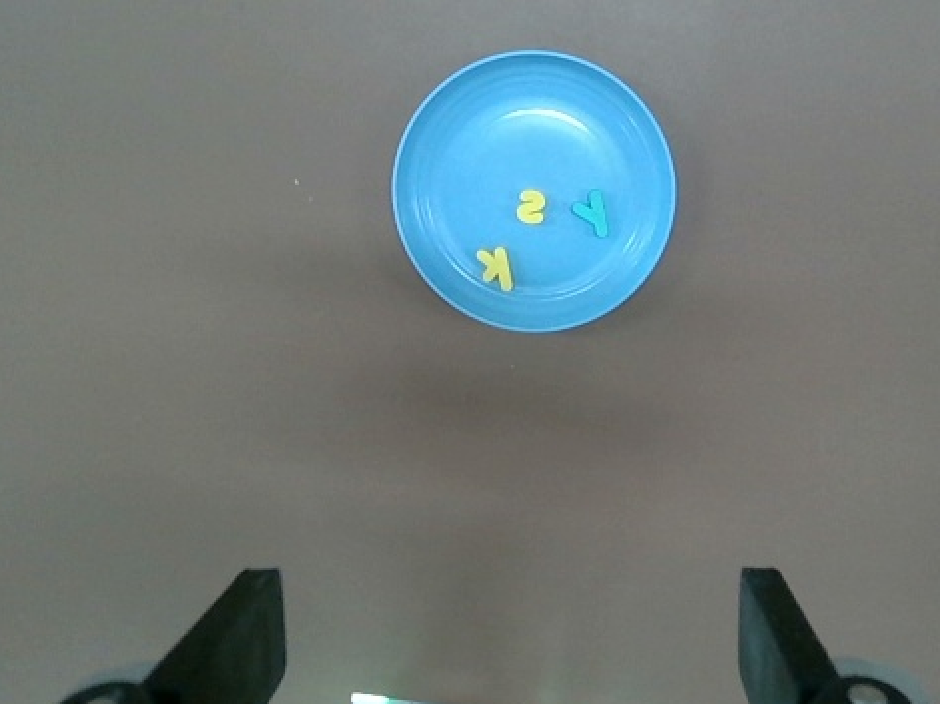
the blue plate at x=458, y=146 depth along approach from fingertips: 40 cm
jaw alignment to the blue plate at x=458, y=146: Left: 6 cm, then up: 13 cm
